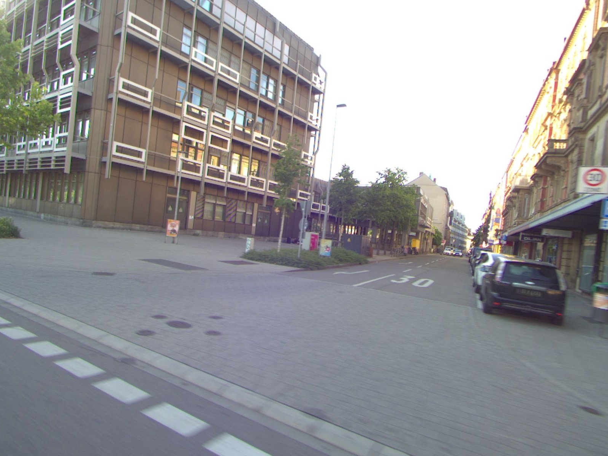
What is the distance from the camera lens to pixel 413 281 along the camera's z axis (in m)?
15.8

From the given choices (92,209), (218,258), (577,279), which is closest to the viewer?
(218,258)

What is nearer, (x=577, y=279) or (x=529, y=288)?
(x=529, y=288)

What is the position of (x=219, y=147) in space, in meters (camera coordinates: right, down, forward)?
(-7.35, -6.70, 32.42)

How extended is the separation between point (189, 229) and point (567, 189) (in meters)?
26.4

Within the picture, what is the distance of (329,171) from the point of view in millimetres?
21139

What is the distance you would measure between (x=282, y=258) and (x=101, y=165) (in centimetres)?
1560

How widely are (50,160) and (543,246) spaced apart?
117ft

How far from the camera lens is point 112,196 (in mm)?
25277

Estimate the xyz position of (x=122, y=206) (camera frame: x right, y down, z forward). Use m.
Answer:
(-12.66, -1.45, 25.90)

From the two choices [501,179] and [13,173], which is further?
[501,179]

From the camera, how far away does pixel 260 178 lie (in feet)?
121

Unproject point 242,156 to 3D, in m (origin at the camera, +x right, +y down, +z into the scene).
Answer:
(-5.74, -6.35, 34.78)

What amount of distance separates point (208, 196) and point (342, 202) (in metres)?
12.8

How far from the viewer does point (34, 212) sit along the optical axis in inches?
1151

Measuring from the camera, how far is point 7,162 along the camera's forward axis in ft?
107

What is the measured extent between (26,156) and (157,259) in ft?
74.5

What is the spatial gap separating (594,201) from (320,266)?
34.9 ft

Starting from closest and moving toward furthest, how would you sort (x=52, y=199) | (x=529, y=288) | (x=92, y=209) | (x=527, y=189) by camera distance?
(x=529, y=288) < (x=92, y=209) < (x=52, y=199) < (x=527, y=189)

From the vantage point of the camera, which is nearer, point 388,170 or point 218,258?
point 218,258

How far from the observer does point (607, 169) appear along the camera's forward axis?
831 cm

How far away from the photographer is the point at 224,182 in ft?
104

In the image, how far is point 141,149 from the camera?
26.6m
